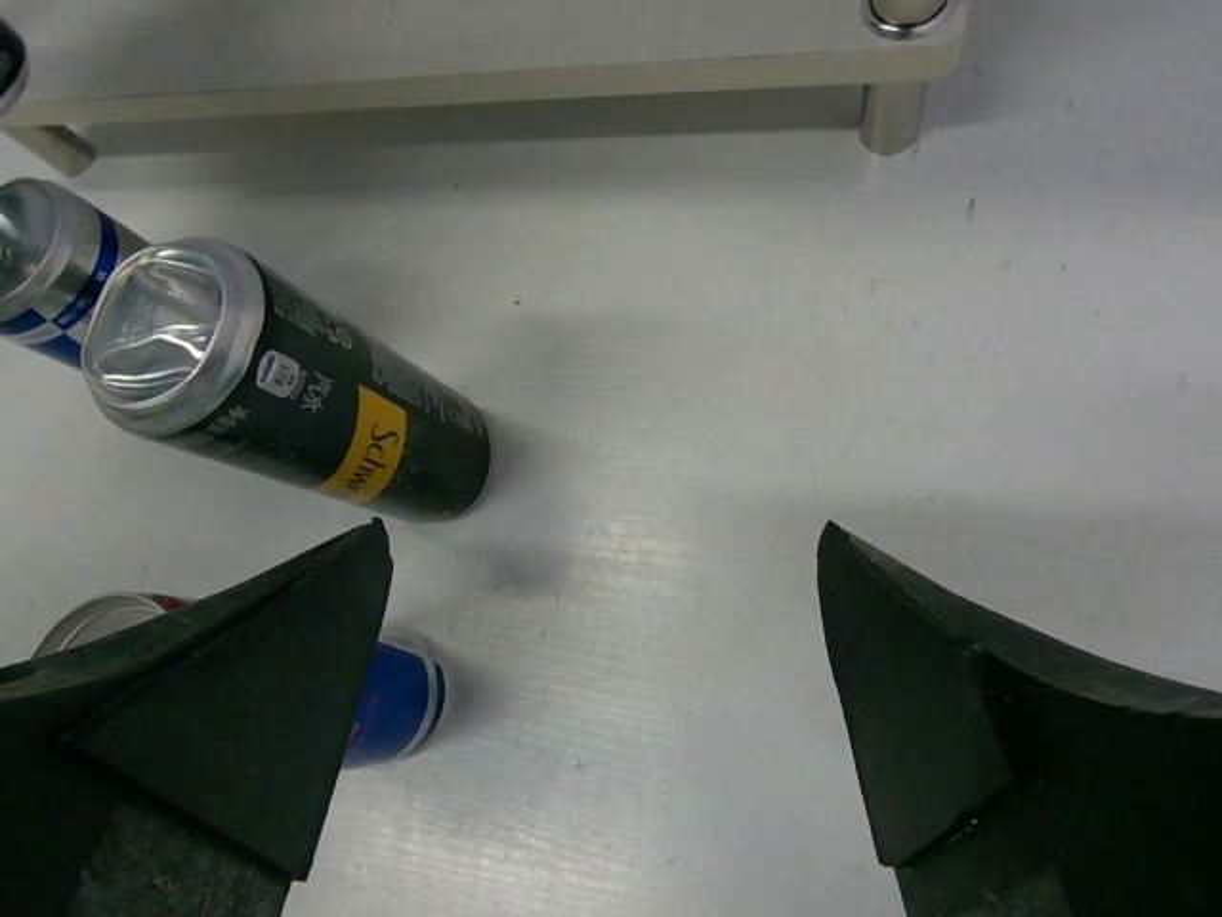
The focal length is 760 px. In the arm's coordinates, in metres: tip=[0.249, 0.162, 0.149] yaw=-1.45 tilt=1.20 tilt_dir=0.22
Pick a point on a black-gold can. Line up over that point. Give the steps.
Black-gold can: pixel (210, 358)
Going straight down, the gripper lands at: (714, 618)
Gap right in the picture ≈ -0.099 m
Gap up in the picture ≈ 0.050 m
Picture right, in the arm's axes = (cos(yaw), sin(yaw)) = (cos(-1.45), sin(-1.45)) = (0.121, -0.993)
Picture up, in the arm's axes = (-sin(yaw), cos(yaw)) = (0.993, 0.121)
Move = gap right × picture right + gap up × picture up = -0.099 × (0.121, -0.993) + 0.050 × (0.993, 0.121) = (0.038, 0.104) m
New position = tip + move = (0.249, 0.162) + (0.038, 0.104) = (0.287, 0.266) m
Length of the move = √(0.038² + 0.104²) = 0.111 m
Already lined up (within 0.02 m)? 0.111 ≥ 0.02, so no
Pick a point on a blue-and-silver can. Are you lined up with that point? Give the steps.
Blue-and-silver can: pixel (62, 247)
Going straight down, the gripper lands at: (714, 618)
Gap right in the picture ≈ -0.178 m
Gap up in the picture ≈ 0.103 m
Picture right, in the arm's axes = (cos(yaw), sin(yaw)) = (cos(-1.45), sin(-1.45)) = (0.121, -0.993)
Picture up, in the arm's axes = (-sin(yaw), cos(yaw)) = (0.993, 0.121)
Move = gap right × picture right + gap up × picture up = -0.178 × (0.121, -0.993) + 0.103 × (0.993, 0.121) = (0.081, 0.189) m
New position = tip + move = (0.249, 0.162) + (0.081, 0.189) = (0.330, 0.351) m
Length of the move = √(0.081² + 0.189²) = 0.206 m
Lined up (within 0.02 m)? 0.206 ≥ 0.02, so no
